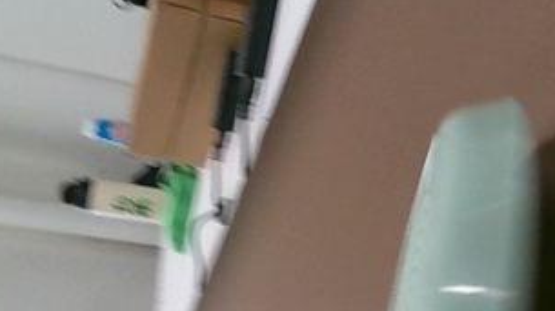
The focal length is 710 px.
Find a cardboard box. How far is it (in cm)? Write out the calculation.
Pixel: (197, 15)
Endpoints: (147, 45), (223, 61)
Span in the image = sqrt((223 - 147)**2 + (61 - 45)**2) = 78 px
True span ~ 10.6 cm
Depth = focal length * true span / span in the image = 710 * 10.6 / 78 = 96.5 cm
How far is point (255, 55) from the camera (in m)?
0.821
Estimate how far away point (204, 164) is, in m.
1.130
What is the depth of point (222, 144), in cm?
96.8
